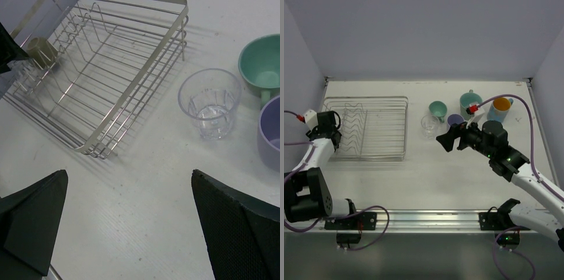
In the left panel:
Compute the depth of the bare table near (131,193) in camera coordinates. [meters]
0.392 m
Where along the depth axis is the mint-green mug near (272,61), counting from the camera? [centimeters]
37.0 cm
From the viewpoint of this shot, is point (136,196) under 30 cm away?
no
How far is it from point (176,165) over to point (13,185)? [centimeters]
36.7 cm
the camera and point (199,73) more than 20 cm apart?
yes
